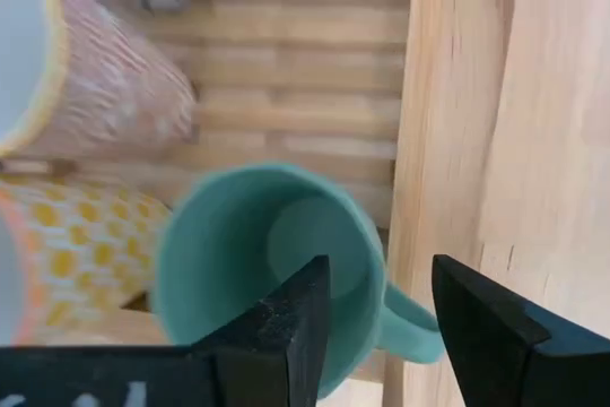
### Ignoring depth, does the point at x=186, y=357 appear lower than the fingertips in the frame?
Yes.

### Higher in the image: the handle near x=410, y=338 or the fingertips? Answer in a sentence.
In the image, the fingertips appear higher than the handle near x=410, y=338.

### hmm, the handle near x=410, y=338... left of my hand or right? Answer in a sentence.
With respect to the fingers, the handle near x=410, y=338 is located on the right.

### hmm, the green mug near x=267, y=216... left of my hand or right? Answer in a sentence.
With respect to the fingers, the green mug near x=267, y=216 is located on the left.

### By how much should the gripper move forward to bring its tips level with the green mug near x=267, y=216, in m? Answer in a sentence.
Along the tool axis, the green mug near x=267, y=216 sits beyond the tool tip by 0.093 metres.

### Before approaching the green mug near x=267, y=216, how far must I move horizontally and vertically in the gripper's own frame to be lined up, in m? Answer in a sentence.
In gripper coordinates, pointing the fingers straight at the green mug near x=267, y=216 calls for a shift of 0.057 metres to the left and 0.021 metres down.

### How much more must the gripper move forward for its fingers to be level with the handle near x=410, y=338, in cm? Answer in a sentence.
The handle near x=410, y=338 lies ahead of the gripper tips, along the gripper axis, by 1.7 centimetres.

